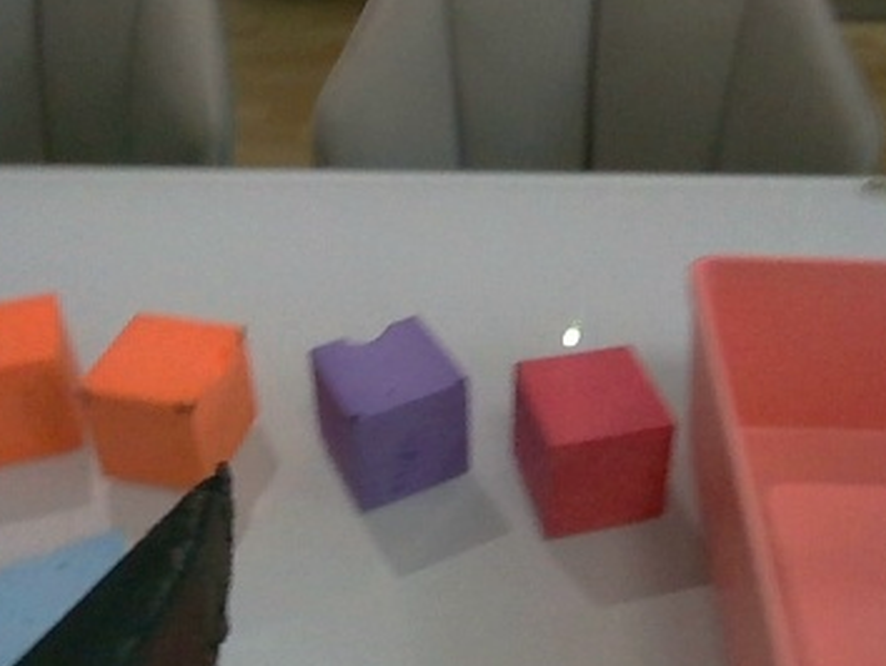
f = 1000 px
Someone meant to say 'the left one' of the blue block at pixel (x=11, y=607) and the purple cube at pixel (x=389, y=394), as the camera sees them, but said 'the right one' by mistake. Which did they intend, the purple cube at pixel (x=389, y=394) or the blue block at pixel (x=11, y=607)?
the blue block
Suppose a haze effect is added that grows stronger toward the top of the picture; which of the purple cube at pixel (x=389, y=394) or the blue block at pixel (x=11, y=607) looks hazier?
the purple cube
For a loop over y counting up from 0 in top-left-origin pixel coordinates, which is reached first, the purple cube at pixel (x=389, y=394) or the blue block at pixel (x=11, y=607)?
the purple cube
